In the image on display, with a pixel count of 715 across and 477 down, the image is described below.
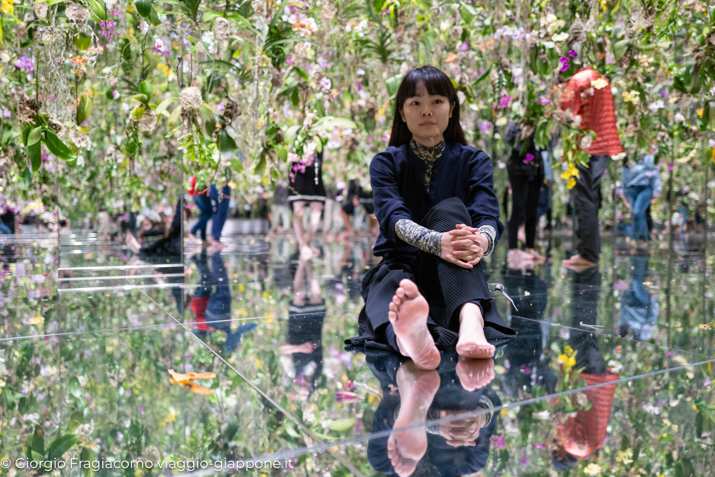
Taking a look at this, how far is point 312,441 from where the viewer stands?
0.89 metres

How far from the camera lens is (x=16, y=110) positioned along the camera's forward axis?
201cm

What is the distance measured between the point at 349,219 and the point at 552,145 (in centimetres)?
371

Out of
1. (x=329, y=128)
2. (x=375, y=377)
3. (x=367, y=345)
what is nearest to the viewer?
(x=375, y=377)

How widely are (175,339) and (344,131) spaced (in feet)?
6.26

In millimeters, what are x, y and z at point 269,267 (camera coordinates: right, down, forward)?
(-579, 188, 3633)

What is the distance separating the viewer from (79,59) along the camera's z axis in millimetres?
2135

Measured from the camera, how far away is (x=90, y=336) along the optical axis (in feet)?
5.34

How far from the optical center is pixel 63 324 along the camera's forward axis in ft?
5.92

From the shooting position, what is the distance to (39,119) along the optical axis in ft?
6.19

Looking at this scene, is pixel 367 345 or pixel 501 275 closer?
pixel 367 345

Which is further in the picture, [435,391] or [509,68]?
[509,68]

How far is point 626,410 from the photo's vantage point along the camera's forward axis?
1031 millimetres

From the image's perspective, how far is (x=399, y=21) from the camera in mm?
2797

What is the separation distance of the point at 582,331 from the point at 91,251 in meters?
2.56

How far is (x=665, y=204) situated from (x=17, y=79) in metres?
7.61

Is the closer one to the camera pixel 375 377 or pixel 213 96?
pixel 375 377

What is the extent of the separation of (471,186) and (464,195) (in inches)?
1.5

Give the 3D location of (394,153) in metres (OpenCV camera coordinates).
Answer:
(0.11, -0.26, 1.70)

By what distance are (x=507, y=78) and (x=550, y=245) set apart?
3168mm

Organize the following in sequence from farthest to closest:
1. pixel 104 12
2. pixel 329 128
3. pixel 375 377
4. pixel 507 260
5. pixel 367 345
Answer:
pixel 507 260, pixel 329 128, pixel 104 12, pixel 367 345, pixel 375 377

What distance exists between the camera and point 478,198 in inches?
64.1

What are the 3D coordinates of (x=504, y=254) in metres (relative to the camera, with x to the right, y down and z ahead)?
(1.21, 0.13, 4.54)
